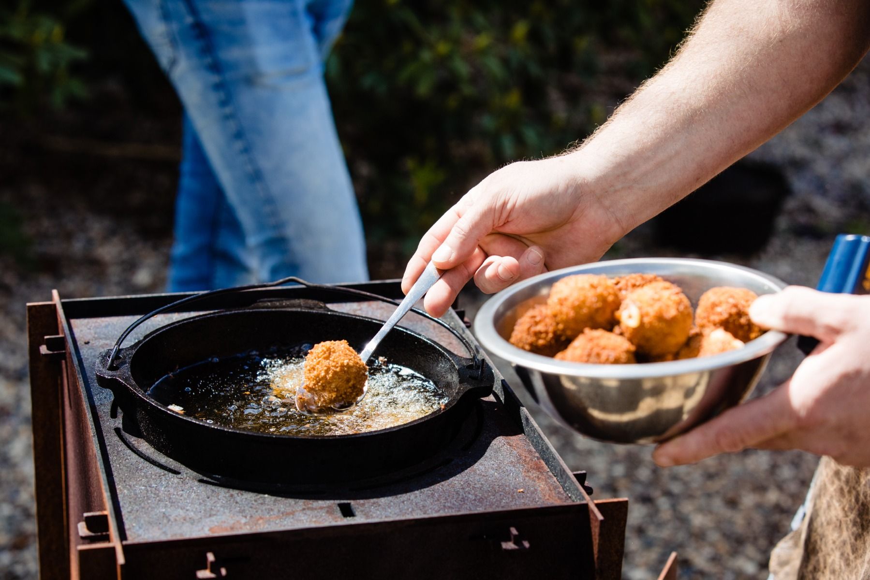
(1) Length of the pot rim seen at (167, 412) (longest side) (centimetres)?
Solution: Approx. 28 cm.
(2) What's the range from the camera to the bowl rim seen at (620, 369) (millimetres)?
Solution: Approx. 844 mm.
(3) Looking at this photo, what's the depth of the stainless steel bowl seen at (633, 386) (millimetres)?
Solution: Approx. 852 mm.
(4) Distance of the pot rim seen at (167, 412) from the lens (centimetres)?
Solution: Approx. 90 cm.
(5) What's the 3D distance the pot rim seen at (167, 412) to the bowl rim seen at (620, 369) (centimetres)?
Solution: Approx. 32 cm.
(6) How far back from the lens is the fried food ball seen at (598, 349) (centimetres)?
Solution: Approx. 91 cm.
